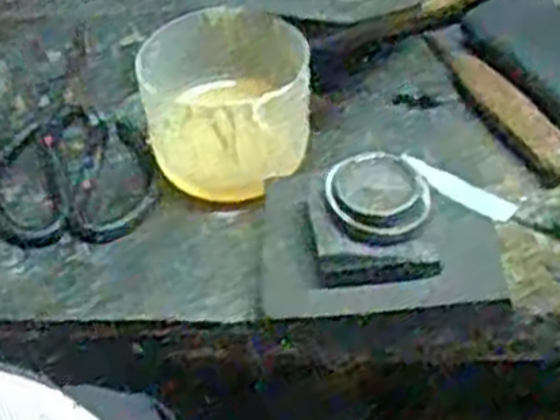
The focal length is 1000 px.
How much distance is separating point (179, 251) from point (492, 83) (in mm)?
209

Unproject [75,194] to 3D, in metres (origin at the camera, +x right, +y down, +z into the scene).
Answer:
(-0.118, -0.009, 0.569)

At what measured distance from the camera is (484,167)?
58.0 cm

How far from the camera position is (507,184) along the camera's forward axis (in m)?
0.566

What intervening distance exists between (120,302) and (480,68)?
0.256m

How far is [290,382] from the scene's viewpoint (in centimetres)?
52.4

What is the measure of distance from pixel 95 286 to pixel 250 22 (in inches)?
6.75

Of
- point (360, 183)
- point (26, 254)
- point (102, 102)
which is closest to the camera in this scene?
point (360, 183)

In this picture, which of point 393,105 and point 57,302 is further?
point 393,105

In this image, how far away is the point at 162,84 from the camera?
54.2 cm

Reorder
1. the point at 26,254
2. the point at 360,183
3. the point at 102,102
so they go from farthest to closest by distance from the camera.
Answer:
the point at 102,102 → the point at 26,254 → the point at 360,183

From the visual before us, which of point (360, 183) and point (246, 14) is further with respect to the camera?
point (246, 14)

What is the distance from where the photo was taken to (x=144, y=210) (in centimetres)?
56.2

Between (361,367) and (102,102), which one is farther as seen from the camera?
(102,102)

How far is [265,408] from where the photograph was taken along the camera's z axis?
1.706 ft

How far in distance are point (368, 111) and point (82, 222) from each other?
19.0 cm

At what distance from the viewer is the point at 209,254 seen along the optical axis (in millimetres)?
542

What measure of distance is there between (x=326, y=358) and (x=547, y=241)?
13.2 cm

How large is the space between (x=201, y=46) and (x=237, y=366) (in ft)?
0.583

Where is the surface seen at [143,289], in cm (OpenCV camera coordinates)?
(-7.3, 4.2, 53.0)

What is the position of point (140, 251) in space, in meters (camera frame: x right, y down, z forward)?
(-0.077, 0.023, 0.545)

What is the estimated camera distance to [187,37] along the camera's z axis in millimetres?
548

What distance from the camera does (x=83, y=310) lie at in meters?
0.525
